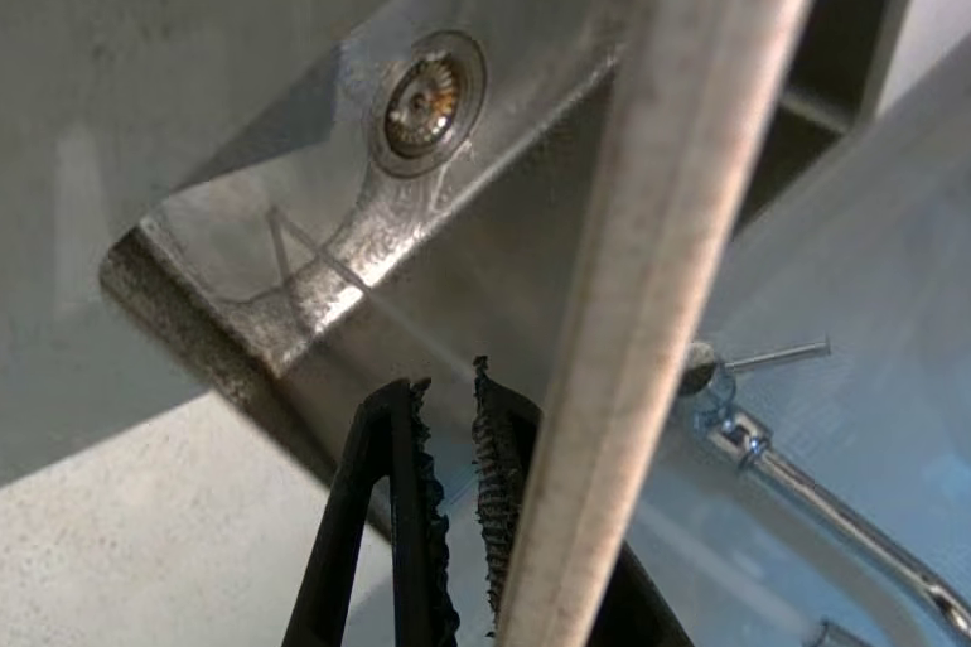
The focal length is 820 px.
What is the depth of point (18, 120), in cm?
22.6
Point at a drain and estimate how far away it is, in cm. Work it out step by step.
Location: (429, 104)
Edge pixels: (398, 174), (460, 33)
Size in pixels = sqrt((460 - 398)^2 + (174 - 33)^2) = 154 px
Actual size: about 11.2 cm
Depth = focal length * actual size / size in pixels = 820 * 11.2 / 154 = 59.6 cm
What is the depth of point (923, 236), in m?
0.695
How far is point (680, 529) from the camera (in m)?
0.648
